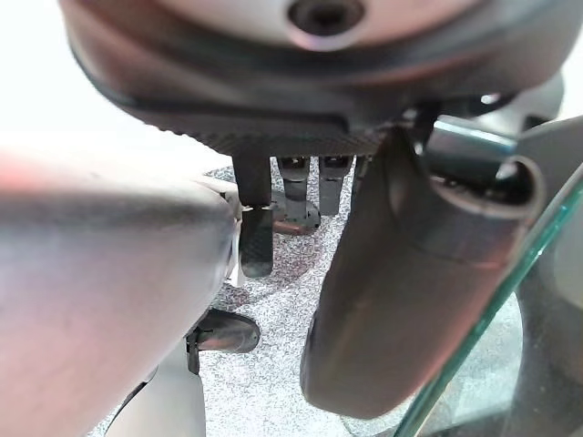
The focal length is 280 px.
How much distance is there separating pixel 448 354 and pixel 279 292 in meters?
0.475

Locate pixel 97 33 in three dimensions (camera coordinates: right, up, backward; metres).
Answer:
(-0.034, 0.032, -0.044)

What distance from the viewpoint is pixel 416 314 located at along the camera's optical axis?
0.067 m

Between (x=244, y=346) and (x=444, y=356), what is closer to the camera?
(x=444, y=356)

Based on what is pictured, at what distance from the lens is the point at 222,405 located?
0.561 meters

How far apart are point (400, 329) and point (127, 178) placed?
0.088 meters

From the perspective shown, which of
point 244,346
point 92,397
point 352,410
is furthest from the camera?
point 244,346

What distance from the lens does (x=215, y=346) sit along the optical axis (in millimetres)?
491

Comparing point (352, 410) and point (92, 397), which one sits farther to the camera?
point (352, 410)

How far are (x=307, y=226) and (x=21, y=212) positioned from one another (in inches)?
17.79

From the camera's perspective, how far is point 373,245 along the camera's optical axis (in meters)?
0.063

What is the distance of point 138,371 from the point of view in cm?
8.5

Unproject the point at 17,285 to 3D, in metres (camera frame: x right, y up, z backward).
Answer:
(-0.051, -0.010, -0.048)

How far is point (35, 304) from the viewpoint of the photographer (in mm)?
52

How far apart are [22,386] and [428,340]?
88mm

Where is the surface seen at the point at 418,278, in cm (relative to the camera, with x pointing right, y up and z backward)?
(2.5, -1.1, -6.1)

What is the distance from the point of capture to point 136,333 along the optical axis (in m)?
0.079

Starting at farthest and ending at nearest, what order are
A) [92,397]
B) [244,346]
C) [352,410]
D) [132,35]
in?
[244,346]
[352,410]
[92,397]
[132,35]

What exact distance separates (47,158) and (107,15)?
3.8 centimetres

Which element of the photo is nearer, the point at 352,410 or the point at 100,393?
the point at 100,393

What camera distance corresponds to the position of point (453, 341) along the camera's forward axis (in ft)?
0.236

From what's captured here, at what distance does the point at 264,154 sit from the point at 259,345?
21.00 inches

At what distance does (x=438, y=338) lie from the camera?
7.1 centimetres
